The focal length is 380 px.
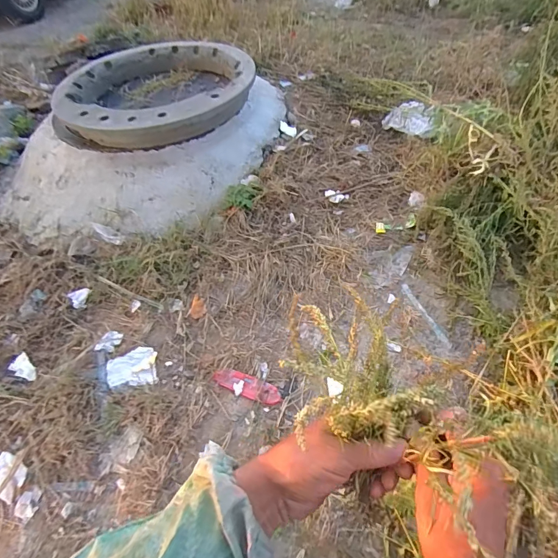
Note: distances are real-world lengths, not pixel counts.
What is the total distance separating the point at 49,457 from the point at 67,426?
0.07m

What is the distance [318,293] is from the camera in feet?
3.66

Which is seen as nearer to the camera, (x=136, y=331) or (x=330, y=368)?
(x=330, y=368)

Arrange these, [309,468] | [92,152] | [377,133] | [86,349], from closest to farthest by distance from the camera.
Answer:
1. [309,468]
2. [86,349]
3. [92,152]
4. [377,133]

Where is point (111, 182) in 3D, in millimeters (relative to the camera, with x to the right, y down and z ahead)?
(-567, -330, 1297)

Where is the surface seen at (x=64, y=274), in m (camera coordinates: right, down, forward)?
(-0.657, -0.015, 1.192)

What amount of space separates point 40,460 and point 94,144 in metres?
0.97

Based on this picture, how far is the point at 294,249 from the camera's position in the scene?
47.02 inches

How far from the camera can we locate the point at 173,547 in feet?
1.01

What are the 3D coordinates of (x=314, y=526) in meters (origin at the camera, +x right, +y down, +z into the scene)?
(0.073, 0.501, 0.781)

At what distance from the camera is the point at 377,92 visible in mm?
1663

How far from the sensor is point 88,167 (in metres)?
1.31

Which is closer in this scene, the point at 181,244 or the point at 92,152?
the point at 181,244

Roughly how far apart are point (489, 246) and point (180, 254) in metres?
0.92

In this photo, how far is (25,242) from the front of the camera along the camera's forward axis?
127.7 cm

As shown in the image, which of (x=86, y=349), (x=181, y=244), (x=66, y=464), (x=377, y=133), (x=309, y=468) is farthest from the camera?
(x=377, y=133)

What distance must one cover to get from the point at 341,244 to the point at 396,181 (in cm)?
38.5

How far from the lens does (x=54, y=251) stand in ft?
4.05

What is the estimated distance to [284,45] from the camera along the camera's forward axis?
2063mm

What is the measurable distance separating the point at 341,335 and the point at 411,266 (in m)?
0.33

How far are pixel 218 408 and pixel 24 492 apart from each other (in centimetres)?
43.9

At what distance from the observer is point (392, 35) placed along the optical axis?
7.632 ft

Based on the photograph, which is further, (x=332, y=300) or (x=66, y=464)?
(x=332, y=300)
